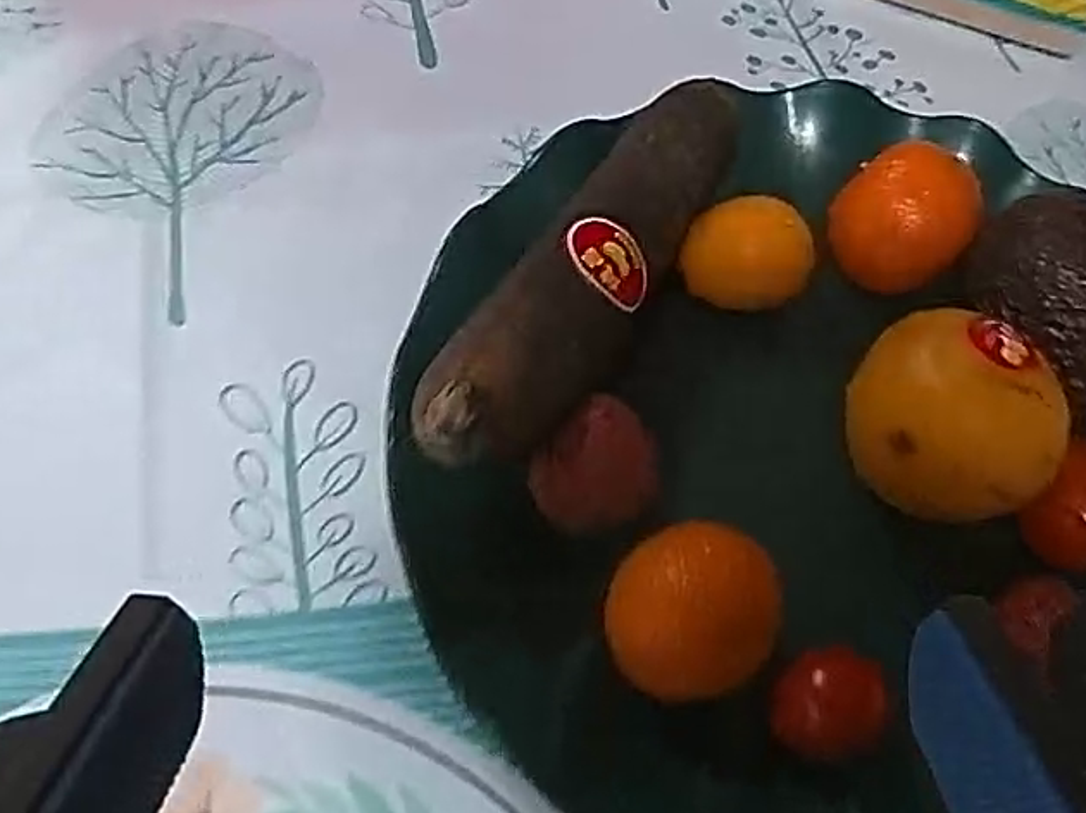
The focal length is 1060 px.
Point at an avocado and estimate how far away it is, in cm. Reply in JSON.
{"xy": [1076, 297], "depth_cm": 24.6}
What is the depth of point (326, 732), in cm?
23.0
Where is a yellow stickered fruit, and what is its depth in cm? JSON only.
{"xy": [955, 414], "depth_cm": 22.5}
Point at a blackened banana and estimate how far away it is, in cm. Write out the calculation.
Position in the image: (578, 269)
Edge pixels: (539, 240), (635, 318)
Apparent span = √((635 - 539)² + (318 - 240)²) = 124 px
True span ≈ 3.0 cm
Depth = focal length × true span / apparent span = 1060 × 3.0 / 124 = 25.6 cm
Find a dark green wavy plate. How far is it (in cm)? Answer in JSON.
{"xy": [480, 684], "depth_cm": 21.6}
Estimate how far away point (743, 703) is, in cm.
23.3
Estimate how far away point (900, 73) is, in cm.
36.4
